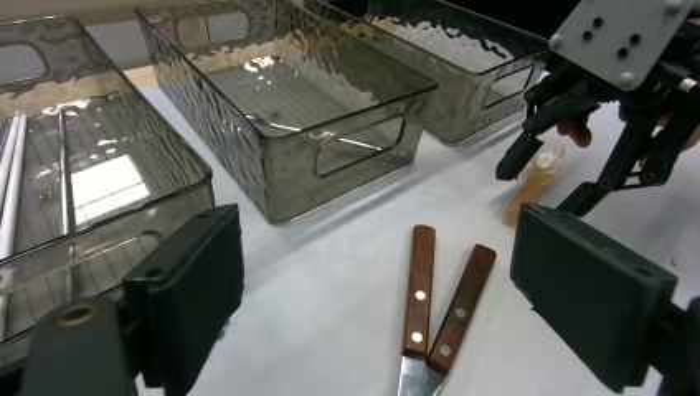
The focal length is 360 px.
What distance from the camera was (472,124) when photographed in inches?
13.96

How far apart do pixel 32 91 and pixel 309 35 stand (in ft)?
0.869

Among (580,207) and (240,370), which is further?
(580,207)

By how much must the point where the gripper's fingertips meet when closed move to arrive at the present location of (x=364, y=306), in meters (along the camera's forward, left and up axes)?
(0.108, 0.001, -0.059)

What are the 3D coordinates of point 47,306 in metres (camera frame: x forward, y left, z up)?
(0.198, 0.169, -0.060)

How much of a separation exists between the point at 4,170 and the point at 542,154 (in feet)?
1.521

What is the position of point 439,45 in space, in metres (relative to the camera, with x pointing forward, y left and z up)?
(0.486, -0.123, 0.209)

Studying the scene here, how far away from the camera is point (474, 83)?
0.308 m

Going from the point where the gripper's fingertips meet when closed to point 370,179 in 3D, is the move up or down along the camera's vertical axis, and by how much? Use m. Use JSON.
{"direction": "up", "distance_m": 0.024}

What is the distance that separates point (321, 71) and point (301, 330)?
11.43 inches

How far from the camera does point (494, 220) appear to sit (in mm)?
286

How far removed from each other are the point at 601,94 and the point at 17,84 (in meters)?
0.463

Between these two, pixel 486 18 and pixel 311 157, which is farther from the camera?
pixel 486 18

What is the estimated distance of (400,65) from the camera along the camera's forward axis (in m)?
0.302

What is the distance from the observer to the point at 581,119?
277 millimetres

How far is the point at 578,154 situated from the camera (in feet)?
1.212

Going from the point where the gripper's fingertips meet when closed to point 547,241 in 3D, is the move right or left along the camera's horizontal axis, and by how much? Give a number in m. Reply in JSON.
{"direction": "right", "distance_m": 0.035}

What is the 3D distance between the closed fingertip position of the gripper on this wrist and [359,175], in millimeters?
173

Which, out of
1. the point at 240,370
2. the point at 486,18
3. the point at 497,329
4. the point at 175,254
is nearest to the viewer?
the point at 175,254

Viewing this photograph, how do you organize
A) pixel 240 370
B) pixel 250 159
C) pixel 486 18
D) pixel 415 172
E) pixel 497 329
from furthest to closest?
pixel 486 18 → pixel 415 172 → pixel 250 159 → pixel 497 329 → pixel 240 370

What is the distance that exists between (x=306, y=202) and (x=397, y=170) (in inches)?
3.87

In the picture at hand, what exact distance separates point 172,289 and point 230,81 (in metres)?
0.386

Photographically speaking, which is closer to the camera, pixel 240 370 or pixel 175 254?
pixel 175 254

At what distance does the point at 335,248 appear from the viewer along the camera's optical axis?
251mm

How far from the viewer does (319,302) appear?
8.64 inches

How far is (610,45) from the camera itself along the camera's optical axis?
186 millimetres

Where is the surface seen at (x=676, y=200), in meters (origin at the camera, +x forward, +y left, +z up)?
(0.330, -0.303, -0.002)
